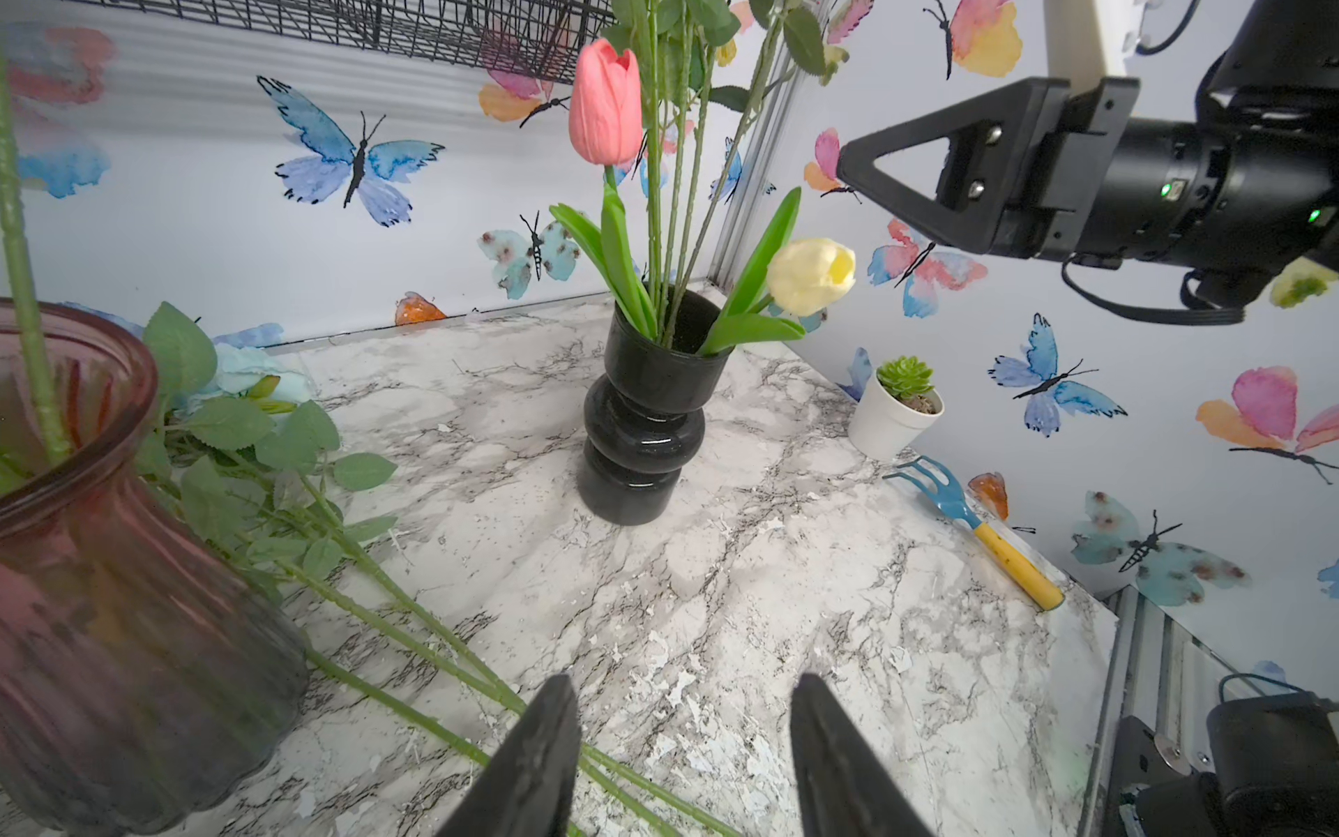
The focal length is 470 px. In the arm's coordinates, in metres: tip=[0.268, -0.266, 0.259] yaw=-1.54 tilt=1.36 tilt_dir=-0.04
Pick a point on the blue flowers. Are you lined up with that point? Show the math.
Blue flowers: at (298, 435)
Spot straight below the gripper: below the image
Error right in the image ≈ -0.242 m
Error up in the image ≈ 0.237 m
Image right, in the arm's axes = (cos(yaw), sin(yaw)) = (cos(-1.54), sin(-1.54)) = (0.031, -1.000)
Image up, in the arm's axes = (-sin(yaw), cos(yaw)) = (1.000, 0.031)
Move = error right * image right + error up * image up = -0.242 * (0.031, -1.000) + 0.237 * (1.000, 0.031) = (0.229, 0.249) m
Goal = tip + move = (0.268, -0.266) + (0.229, 0.249) = (0.497, -0.017) m
Length of the move = sqrt(0.229^2 + 0.249^2) = 0.338 m
Lined up (within 0.02 m)? 0.338 >= 0.02, so no
